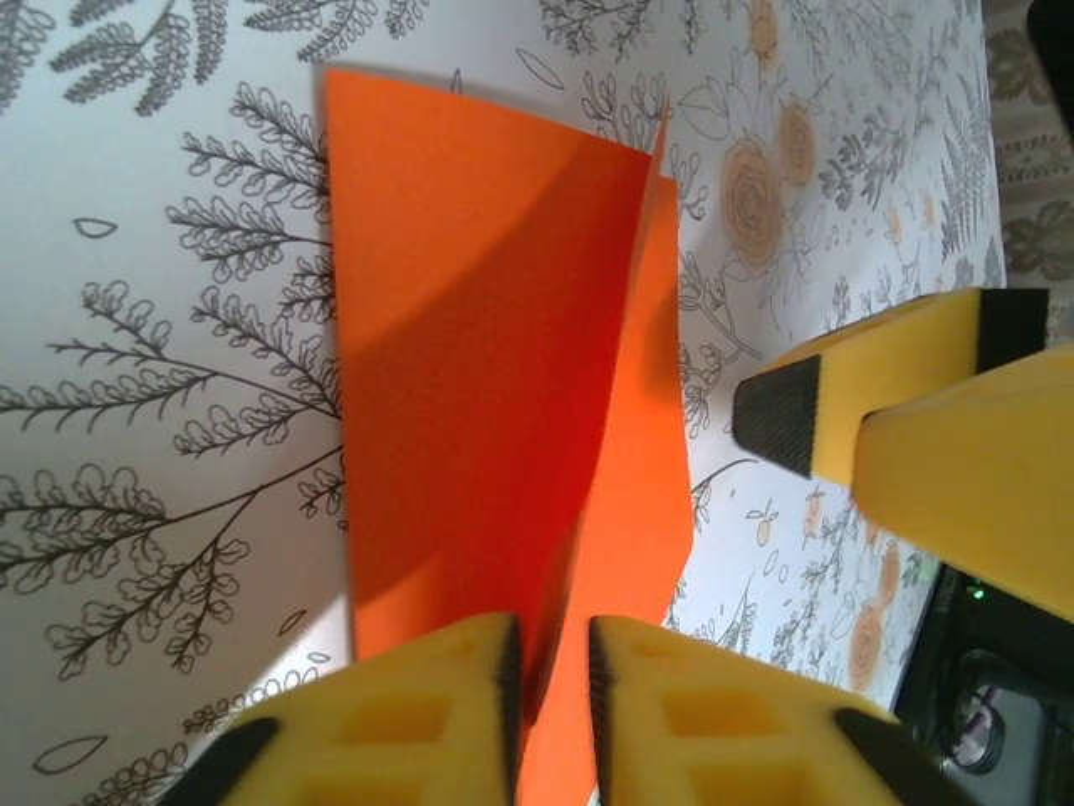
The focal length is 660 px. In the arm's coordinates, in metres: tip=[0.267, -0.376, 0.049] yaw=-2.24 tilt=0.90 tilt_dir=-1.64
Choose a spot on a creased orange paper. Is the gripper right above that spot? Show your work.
Creased orange paper: pixel (516, 479)
Where the gripper would land: (430, 602)
Gap right in the picture ≈ 0.019 m
Gap up in the picture ≈ 0.020 m
Picture right, in the arm's axes = (cos(yaw), sin(yaw)) = (cos(-2.24), sin(-2.24)) = (-0.620, -0.784)
Picture up, in the arm's axes = (-sin(yaw), cos(yaw)) = (0.784, -0.620)
Move = gap right × picture right + gap up × picture up = 0.019 × (-0.620, -0.784) + 0.020 × (0.784, -0.620) = (0.004, -0.027) m
Target = tip + move = (0.267, -0.376) + (0.004, -0.027) = (0.271, -0.403) m
Length of the move = √(0.004² + (-0.027)²) = 0.027 m
Lined up (within 0.02 m)? 0.027 ≥ 0.02, so no
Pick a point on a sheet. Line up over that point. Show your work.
Sheet: pixel (173, 570)
Where the gripper would land: (430, 602)
Gap right in the picture ≈ -0.041 m
Gap up in the picture ≈ 0.013 m
Picture right, in the arm's axes = (cos(yaw), sin(yaw)) = (cos(-2.24), sin(-2.24)) = (-0.620, -0.784)
Picture up, in the arm's axes = (-sin(yaw), cos(yaw)) = (0.784, -0.620)
Move = gap right × picture right + gap up × picture up = -0.041 × (-0.620, -0.784) + 0.013 × (0.784, -0.620) = (0.036, 0.024) m
Target = tip + move = (0.267, -0.376) + (0.036, 0.024) = (0.303, -0.352) m
Length of the move = √(0.036² + 0.024²) = 0.043 m
Lined up before the move (within 0.02 m)? 0.043 ≥ 0.02, so no
